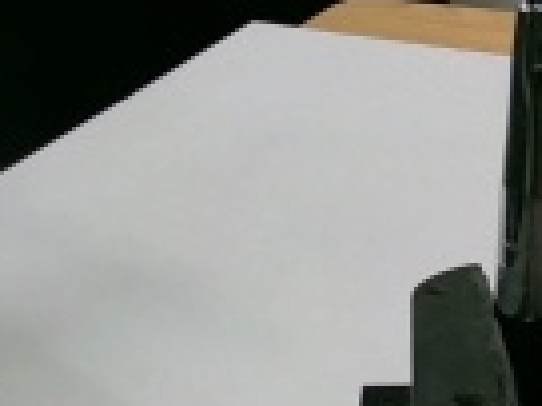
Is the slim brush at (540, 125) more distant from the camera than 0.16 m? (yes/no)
No.

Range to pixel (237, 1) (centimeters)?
161.0 cm.

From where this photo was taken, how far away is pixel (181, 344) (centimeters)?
37.7 cm.

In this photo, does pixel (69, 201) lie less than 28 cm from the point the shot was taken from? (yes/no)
No.

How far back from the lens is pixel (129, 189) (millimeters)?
518 mm.

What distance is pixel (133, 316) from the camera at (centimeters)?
40.6 cm.

